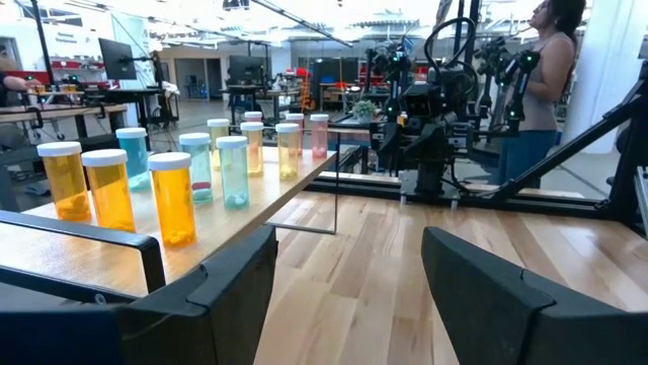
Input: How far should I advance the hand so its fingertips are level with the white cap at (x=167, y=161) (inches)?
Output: 4.0
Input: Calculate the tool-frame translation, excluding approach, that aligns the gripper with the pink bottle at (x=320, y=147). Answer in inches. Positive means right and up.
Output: -0.8, -2.5
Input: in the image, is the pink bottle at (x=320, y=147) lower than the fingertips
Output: no
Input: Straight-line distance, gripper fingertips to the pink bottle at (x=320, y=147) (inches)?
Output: 16.0
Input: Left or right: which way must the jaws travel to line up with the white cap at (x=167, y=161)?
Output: left
